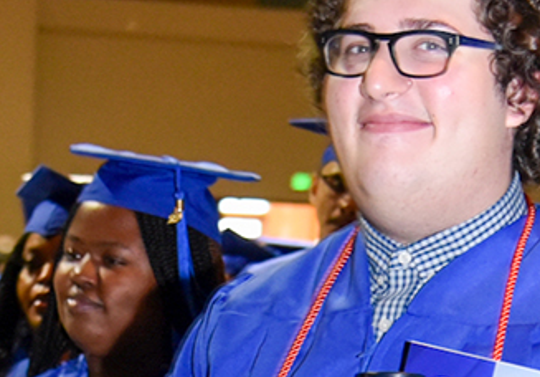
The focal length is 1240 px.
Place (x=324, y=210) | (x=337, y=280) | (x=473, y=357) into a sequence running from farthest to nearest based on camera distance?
1. (x=324, y=210)
2. (x=337, y=280)
3. (x=473, y=357)

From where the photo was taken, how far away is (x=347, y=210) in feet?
13.0

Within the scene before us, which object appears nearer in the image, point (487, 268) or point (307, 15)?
point (487, 268)

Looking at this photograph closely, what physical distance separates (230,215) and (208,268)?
10.9 m

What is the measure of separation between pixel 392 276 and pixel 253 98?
12.0 meters

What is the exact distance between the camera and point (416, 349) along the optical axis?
1.35 m

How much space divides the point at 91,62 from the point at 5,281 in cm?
986

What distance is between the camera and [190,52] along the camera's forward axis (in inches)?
529

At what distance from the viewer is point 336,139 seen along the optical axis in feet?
5.07

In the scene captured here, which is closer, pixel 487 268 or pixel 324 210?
pixel 487 268

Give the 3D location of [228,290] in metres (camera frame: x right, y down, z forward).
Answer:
(-0.06, 0.14, 1.72)

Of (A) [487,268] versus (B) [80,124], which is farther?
(B) [80,124]

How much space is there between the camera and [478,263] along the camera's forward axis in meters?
1.49

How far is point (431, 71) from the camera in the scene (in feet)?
4.82

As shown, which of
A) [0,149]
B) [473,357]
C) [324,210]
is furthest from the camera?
[0,149]

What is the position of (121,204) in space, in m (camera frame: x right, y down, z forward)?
(-0.33, 0.04, 2.77)

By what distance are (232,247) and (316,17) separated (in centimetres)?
201

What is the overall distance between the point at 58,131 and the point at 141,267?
422 inches

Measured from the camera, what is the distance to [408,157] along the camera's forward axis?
1450 millimetres

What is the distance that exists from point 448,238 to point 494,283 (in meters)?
0.09

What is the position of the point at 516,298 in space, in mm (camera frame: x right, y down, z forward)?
(288, 128, 1428)

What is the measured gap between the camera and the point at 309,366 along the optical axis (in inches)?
59.2

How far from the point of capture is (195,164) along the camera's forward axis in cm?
293
